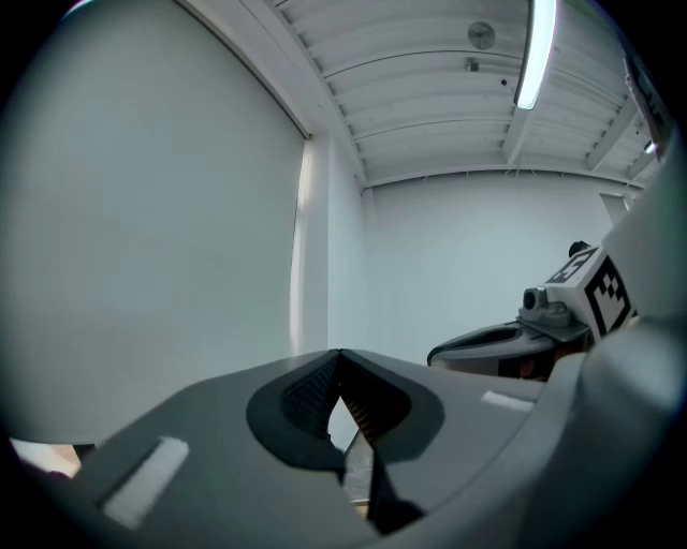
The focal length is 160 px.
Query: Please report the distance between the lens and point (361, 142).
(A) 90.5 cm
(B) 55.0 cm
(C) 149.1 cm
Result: C
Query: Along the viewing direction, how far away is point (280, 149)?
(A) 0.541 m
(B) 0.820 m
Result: B
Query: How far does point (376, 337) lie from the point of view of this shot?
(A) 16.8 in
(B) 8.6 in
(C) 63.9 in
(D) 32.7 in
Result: C
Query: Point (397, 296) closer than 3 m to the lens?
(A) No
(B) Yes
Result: B
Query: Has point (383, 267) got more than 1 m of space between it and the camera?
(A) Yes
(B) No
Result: A
